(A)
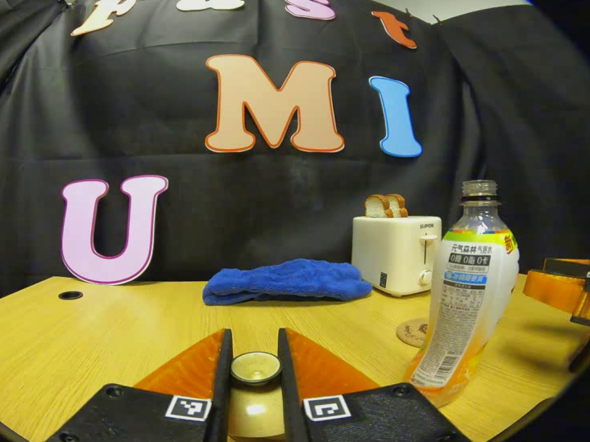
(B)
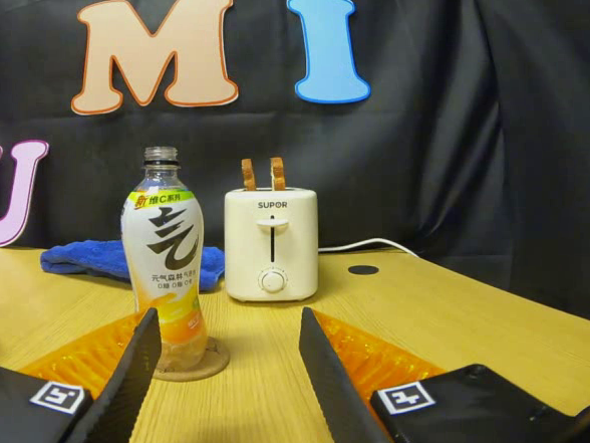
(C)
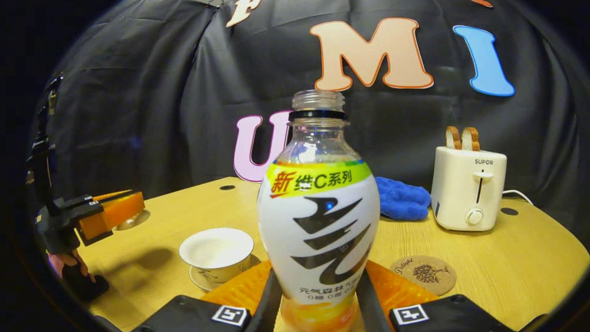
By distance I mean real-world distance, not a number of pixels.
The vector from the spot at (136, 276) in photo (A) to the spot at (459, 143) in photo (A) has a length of 119.0cm.
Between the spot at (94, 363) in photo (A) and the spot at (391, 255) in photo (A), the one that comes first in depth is the spot at (94, 363) in photo (A).
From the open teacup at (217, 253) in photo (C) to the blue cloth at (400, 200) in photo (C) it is 39.5cm.
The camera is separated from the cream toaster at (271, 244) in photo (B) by 43.8cm.
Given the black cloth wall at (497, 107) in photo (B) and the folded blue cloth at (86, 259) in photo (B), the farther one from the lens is the black cloth wall.
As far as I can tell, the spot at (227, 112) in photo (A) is 58.4cm from the camera.
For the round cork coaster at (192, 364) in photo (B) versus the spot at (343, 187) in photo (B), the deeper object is the spot at (343, 187) in photo (B).
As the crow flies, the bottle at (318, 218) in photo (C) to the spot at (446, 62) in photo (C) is 68.9cm.
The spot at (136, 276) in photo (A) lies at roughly 51.3cm from the camera.
